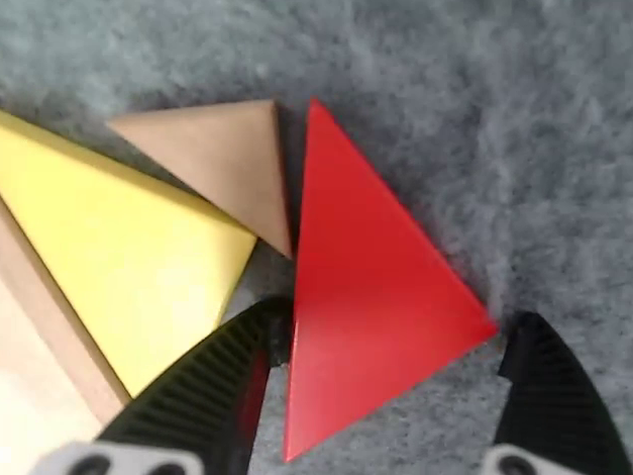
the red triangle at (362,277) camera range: 10.6 centimetres
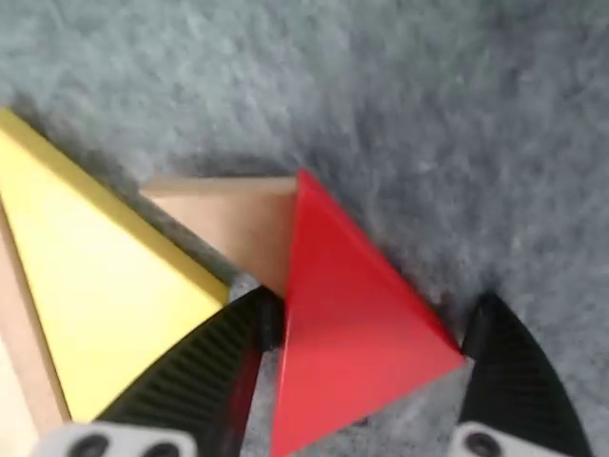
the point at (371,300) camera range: 10.7 centimetres
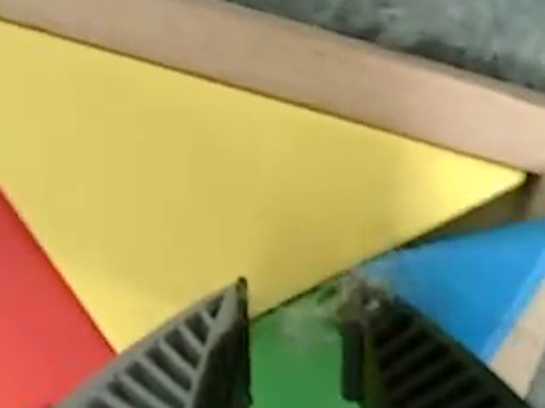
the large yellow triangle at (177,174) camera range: 12.5 centimetres
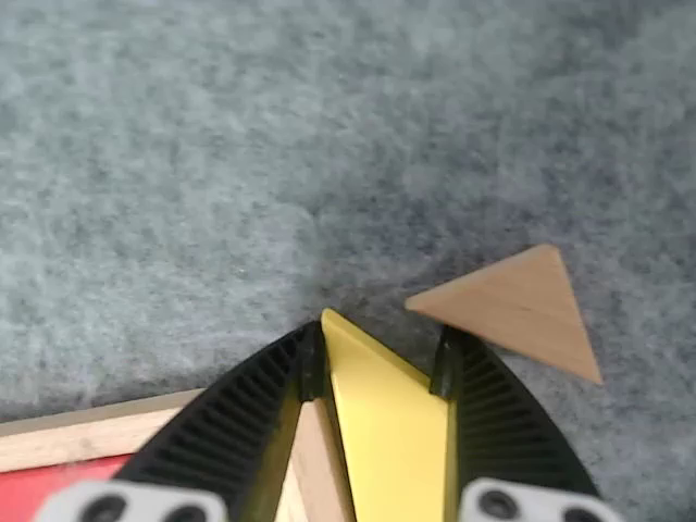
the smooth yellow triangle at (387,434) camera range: 12.1 centimetres
